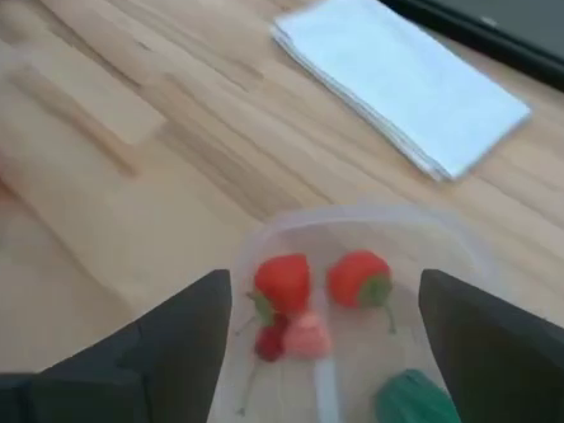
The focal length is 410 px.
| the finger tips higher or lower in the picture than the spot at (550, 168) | lower |
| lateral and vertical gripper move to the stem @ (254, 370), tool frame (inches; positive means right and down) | (-1.4, 5.2) |
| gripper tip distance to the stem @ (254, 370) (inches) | 7.0 |
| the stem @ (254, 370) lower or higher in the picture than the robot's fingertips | lower |
